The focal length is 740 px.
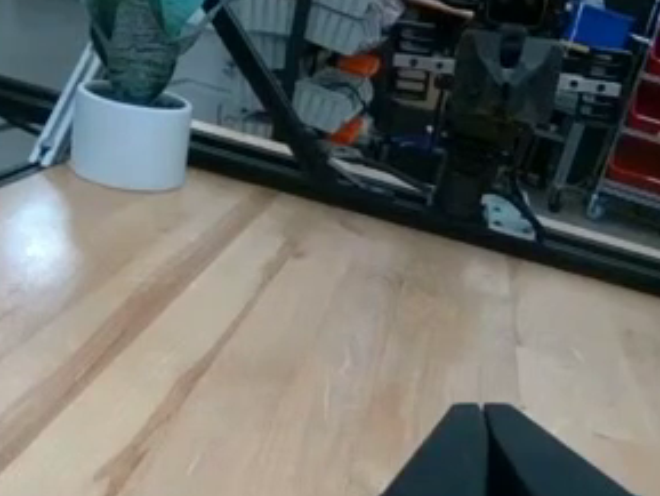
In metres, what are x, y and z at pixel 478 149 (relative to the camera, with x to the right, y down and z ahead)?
(0.144, -0.094, 0.713)

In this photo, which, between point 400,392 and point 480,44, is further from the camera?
point 480,44

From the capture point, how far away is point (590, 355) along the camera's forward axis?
0.541 m

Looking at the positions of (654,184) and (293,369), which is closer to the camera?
(293,369)

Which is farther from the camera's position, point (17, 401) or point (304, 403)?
point (304, 403)

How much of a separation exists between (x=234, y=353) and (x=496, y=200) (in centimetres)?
43.1

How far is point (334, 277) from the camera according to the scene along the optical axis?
1.886ft

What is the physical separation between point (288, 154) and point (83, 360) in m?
0.415

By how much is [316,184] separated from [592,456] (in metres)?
0.418

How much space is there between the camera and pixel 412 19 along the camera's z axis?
0.585 meters

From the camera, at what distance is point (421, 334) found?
1.691ft

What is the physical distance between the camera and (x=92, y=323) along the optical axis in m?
0.441

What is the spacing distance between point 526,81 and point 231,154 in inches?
13.45

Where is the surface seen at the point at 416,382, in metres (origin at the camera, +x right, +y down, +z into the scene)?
(0.054, 0.083, 0.449)

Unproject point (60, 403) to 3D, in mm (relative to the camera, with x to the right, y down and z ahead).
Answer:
(-128, 75, 364)

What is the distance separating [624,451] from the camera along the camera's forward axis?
16.60 inches

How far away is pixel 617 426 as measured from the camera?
449 mm

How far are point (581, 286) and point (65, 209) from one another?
44.9 cm

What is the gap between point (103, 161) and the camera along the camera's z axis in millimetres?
658

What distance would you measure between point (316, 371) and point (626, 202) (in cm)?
350.5

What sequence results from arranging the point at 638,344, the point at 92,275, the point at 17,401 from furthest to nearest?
the point at 638,344 → the point at 92,275 → the point at 17,401

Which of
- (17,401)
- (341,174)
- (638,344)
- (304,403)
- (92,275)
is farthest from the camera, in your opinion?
(341,174)

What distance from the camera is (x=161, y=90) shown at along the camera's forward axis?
0.671 m
